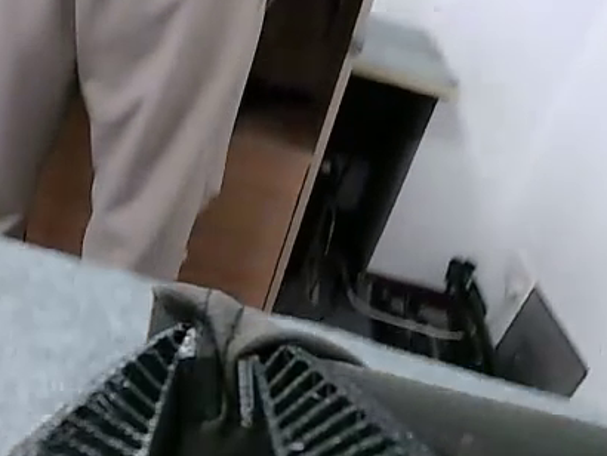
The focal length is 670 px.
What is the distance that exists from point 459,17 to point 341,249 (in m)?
0.61

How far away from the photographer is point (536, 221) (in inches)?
57.30

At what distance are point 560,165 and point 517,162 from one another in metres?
0.15

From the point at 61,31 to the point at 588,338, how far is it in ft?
3.23

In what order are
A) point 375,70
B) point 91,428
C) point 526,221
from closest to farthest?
point 91,428 → point 375,70 → point 526,221

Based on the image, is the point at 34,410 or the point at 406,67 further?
the point at 406,67

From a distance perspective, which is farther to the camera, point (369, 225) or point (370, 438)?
point (369, 225)

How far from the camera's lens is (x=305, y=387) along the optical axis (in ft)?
0.35

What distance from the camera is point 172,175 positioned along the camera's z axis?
79.3 cm

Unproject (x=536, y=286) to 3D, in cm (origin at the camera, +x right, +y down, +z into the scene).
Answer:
(47.0, 11.8, 141.1)

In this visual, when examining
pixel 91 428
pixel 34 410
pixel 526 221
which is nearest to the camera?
pixel 91 428

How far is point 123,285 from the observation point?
1.853ft

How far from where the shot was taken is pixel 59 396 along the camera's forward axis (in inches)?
17.48

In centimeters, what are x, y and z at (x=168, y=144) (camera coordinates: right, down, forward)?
(-15.9, -9.8, 77.8)

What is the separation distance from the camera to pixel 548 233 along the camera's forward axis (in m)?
1.40

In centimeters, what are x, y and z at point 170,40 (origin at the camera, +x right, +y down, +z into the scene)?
(-14.2, -20.1, 70.9)

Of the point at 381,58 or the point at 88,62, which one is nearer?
the point at 88,62

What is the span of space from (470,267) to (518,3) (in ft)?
2.01

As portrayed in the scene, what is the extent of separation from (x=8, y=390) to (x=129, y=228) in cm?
39.4

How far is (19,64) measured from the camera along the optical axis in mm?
750

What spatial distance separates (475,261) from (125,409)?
163.6 centimetres

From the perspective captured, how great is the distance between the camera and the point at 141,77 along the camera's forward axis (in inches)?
29.05

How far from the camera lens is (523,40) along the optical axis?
56.60 inches
